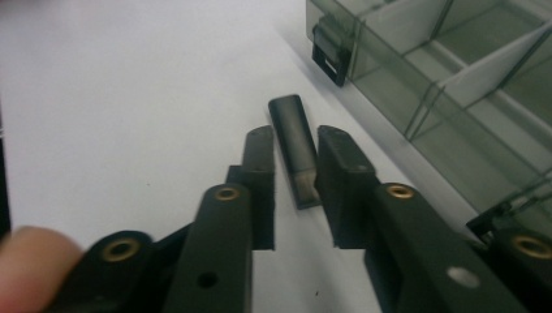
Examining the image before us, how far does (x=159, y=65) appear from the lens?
18.6 centimetres

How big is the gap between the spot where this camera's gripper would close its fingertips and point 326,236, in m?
0.035

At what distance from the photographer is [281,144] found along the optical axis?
0.459ft

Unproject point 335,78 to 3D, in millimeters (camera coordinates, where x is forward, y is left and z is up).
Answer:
(157, -33, 43)

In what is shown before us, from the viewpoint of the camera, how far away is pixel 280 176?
141 mm

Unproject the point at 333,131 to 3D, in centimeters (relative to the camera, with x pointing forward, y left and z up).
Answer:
(10.0, -2.1, 0.9)

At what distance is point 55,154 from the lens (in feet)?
0.523

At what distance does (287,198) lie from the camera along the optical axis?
0.446ft

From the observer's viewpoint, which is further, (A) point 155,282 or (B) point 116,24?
(B) point 116,24

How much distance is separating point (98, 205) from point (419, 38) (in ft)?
0.656

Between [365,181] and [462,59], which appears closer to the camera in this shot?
[365,181]

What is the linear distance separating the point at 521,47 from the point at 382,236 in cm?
11.4

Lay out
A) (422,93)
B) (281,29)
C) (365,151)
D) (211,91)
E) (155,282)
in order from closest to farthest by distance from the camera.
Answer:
1. (155,282)
2. (422,93)
3. (365,151)
4. (211,91)
5. (281,29)

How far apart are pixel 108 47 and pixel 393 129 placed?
19.9 cm

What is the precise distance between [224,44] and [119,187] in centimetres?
11.1

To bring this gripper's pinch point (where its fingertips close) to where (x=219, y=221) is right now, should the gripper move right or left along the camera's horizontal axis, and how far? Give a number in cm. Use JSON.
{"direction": "left", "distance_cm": 2.2}

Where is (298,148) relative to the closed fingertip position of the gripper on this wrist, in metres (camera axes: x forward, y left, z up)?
(0.026, -0.002, 0.011)

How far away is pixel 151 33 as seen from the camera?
20.3 cm

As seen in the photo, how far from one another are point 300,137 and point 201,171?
5.4cm

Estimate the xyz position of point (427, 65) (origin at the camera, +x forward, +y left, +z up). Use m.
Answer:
(0.166, -0.090, 0.053)

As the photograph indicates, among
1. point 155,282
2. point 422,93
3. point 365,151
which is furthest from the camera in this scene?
point 365,151

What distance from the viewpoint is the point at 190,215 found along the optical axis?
0.444 feet

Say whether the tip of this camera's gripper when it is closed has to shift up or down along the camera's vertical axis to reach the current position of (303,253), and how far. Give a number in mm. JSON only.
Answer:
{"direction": "down", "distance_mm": 36}

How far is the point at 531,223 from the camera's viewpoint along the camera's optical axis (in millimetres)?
94

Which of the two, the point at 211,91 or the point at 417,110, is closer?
the point at 417,110

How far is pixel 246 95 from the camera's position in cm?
16.8
